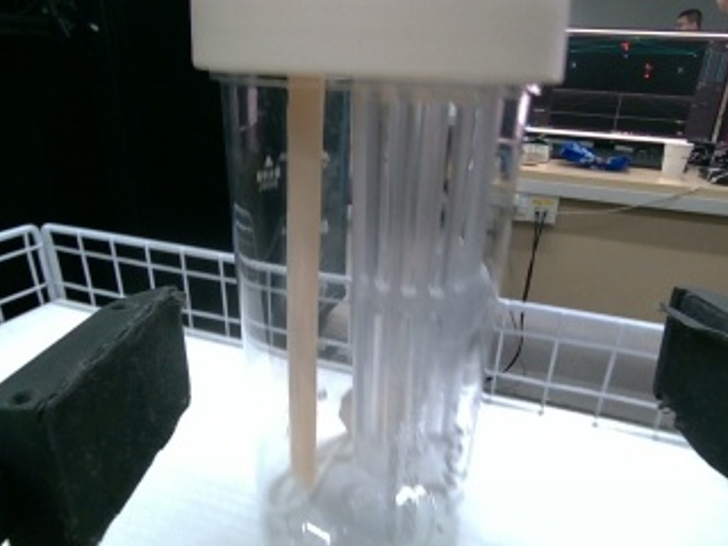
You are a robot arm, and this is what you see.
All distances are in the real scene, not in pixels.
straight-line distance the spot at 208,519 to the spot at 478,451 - 4 inches.
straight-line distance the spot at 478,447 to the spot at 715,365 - 6 inches.
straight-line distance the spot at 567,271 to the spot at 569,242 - 4 inches.
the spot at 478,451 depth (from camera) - 8 inches.
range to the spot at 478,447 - 8 inches.
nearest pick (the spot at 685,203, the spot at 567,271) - The spot at 685,203.
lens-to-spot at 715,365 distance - 3 inches.
